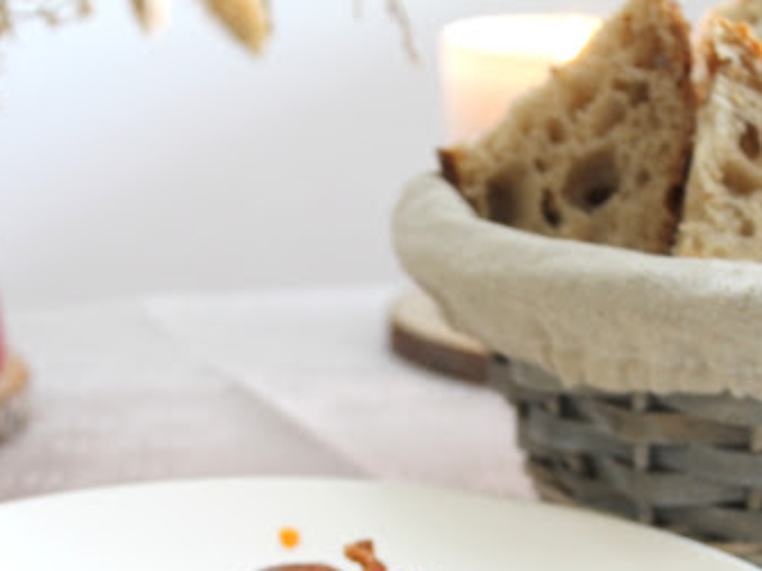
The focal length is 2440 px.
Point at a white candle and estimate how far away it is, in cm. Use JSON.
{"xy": [502, 62], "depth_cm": 93.2}
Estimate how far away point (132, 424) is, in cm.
89.5
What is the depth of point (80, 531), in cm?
68.7
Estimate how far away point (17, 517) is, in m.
0.681
